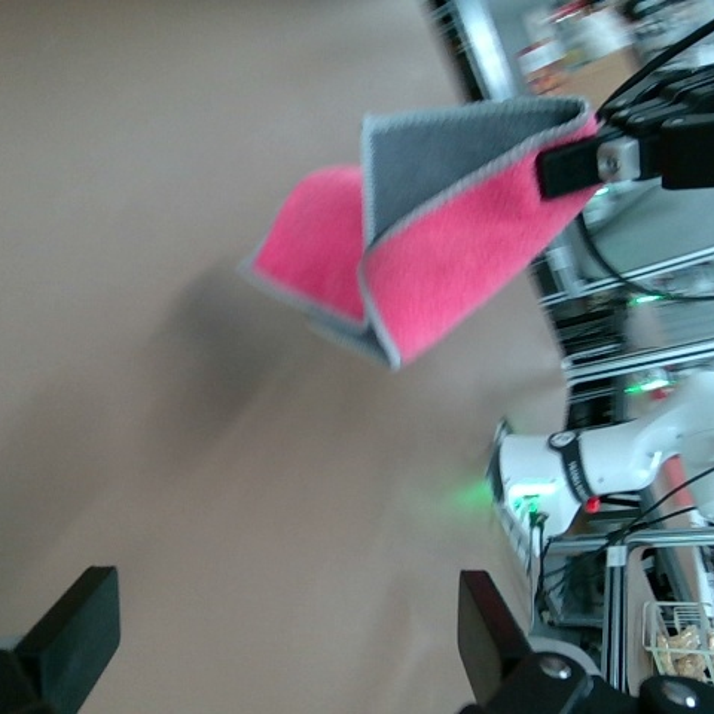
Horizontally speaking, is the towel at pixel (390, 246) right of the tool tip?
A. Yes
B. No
A
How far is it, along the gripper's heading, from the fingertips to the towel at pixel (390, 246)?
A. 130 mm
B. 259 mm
A
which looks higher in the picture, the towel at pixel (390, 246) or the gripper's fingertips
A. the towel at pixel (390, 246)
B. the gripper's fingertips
A
